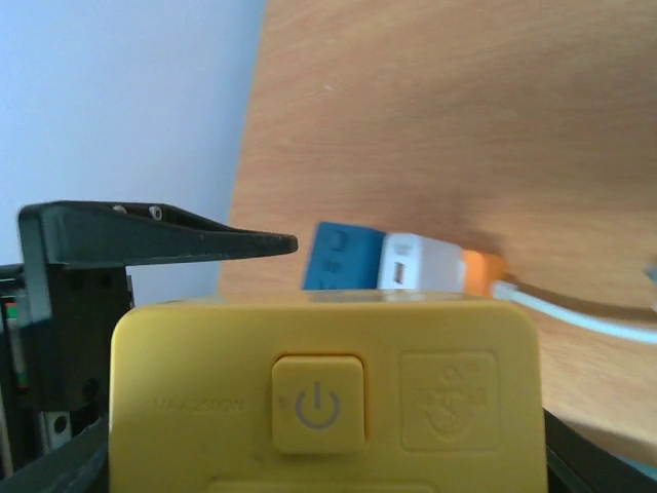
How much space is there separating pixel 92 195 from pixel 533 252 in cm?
56.5

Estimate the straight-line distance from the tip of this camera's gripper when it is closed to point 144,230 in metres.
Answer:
0.083

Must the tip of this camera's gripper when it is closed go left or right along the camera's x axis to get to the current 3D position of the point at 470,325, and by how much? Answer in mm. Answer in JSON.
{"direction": "right", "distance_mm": 19}

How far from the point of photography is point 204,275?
688 millimetres

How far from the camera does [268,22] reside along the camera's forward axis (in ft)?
2.039

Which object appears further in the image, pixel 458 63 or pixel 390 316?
pixel 458 63

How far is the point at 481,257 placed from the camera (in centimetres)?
26.6

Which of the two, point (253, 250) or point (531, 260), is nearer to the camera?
point (253, 250)

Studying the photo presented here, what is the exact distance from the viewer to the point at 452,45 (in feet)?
1.134

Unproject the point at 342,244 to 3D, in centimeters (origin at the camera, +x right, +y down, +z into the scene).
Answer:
(1.2, 0.1, 28.1)

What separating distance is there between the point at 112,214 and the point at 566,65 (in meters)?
0.293

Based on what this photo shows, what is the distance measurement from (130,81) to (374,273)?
0.524 meters

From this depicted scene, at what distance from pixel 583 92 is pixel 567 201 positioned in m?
0.072

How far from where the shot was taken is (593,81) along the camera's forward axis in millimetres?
256

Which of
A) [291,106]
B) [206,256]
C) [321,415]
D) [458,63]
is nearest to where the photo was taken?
[321,415]

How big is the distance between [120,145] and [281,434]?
25.10 inches

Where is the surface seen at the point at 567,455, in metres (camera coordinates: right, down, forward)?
(0.035, 0.031, 0.058)

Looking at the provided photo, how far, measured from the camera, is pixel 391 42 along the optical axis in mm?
404

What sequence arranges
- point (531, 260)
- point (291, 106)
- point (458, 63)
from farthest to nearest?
point (291, 106) → point (458, 63) → point (531, 260)

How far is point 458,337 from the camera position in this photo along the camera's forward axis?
53 mm

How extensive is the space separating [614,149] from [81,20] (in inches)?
25.31

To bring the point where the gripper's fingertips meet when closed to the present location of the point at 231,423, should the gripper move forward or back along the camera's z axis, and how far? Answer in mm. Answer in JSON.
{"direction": "back", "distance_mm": 42}

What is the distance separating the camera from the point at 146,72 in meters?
0.603

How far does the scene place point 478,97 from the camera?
12.54 inches

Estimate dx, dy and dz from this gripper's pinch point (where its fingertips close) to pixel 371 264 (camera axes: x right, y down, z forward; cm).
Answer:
(2.9, -2.0, 17.0)

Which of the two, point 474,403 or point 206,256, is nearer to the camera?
point 474,403

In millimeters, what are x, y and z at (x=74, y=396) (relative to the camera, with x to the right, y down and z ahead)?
(-87, 53, 138)
